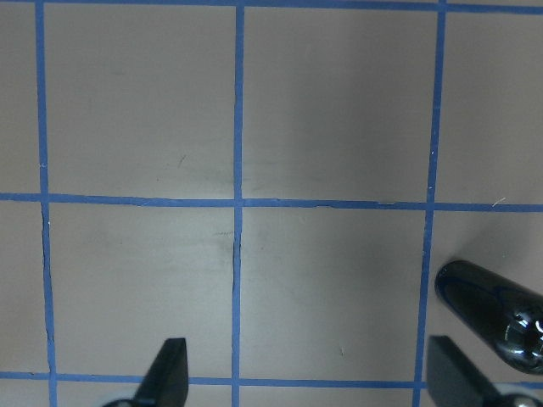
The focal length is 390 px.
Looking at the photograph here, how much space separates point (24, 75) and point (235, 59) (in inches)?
10.10

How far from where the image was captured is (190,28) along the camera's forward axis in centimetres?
46.7

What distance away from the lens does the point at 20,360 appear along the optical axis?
1.685 ft

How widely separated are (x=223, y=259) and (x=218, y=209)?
0.215ft

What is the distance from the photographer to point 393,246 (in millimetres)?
499

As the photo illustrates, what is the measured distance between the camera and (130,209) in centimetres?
49.2

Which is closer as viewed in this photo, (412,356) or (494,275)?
(494,275)

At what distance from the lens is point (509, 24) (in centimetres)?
46.9

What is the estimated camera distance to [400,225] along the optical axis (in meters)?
0.496

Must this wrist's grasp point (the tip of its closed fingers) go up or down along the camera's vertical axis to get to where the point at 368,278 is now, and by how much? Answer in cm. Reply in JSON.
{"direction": "down", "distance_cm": 3.9}

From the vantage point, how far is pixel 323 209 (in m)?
0.493

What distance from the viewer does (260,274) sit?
502 millimetres

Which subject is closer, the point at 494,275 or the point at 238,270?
the point at 494,275

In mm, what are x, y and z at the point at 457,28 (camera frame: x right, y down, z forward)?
(219, -209, 469)

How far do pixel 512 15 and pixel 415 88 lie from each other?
0.143 meters

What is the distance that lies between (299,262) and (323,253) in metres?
0.033

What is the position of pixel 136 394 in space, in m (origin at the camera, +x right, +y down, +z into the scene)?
(-0.040, 0.055, 0.112)

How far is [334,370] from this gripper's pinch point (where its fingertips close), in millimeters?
397

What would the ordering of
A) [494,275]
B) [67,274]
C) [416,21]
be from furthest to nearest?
1. [67,274]
2. [416,21]
3. [494,275]

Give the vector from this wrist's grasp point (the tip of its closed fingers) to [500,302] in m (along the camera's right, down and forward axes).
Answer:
(0.203, 0.036, 0.213)

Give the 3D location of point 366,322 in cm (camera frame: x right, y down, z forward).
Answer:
(11.9, 15.6, 51.0)

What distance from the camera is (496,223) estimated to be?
19.55 inches

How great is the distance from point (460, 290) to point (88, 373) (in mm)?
477

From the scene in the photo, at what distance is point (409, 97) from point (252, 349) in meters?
0.376

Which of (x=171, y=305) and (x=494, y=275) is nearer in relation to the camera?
(x=494, y=275)

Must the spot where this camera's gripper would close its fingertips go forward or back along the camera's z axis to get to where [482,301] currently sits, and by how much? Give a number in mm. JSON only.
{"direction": "forward", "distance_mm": 236}

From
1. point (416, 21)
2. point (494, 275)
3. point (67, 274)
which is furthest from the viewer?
point (67, 274)
